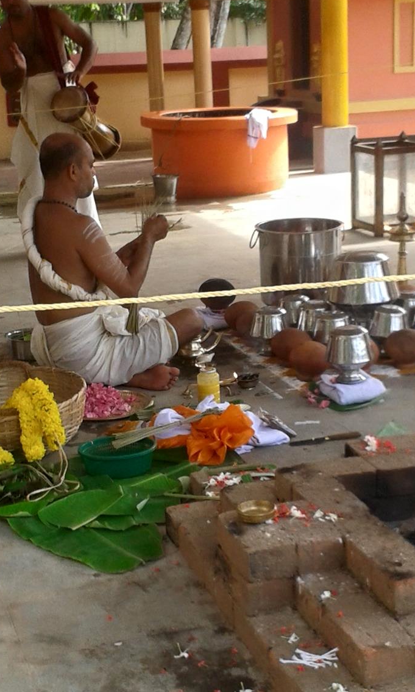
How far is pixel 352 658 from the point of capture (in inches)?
111

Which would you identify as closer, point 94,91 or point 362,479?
point 362,479

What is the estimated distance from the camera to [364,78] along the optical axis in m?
15.2

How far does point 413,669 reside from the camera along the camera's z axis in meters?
2.82

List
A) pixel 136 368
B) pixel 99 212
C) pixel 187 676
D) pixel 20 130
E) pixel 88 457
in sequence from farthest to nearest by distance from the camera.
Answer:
pixel 99 212 → pixel 20 130 → pixel 136 368 → pixel 88 457 → pixel 187 676

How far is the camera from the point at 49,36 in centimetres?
763

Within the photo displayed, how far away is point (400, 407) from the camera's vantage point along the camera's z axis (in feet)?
17.2

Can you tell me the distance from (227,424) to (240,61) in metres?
16.3

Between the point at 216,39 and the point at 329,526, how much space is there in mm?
19660

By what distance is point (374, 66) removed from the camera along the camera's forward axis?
15.2 meters

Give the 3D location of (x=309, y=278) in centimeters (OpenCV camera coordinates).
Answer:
(64, -42, 689)

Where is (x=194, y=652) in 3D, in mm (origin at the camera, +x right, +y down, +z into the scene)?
(-38, 899, 3195)

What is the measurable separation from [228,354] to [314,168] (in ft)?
26.6

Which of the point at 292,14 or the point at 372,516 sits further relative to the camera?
the point at 292,14

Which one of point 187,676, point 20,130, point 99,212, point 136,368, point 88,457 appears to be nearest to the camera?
point 187,676

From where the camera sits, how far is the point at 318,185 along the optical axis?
1290 centimetres

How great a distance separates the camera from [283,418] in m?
5.17

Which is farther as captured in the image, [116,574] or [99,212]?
[99,212]

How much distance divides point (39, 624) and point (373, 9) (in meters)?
13.1

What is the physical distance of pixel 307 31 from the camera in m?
16.4

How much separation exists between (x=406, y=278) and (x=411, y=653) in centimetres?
195

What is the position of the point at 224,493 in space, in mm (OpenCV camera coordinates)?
(59, 512, 3815)

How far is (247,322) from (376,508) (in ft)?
9.17
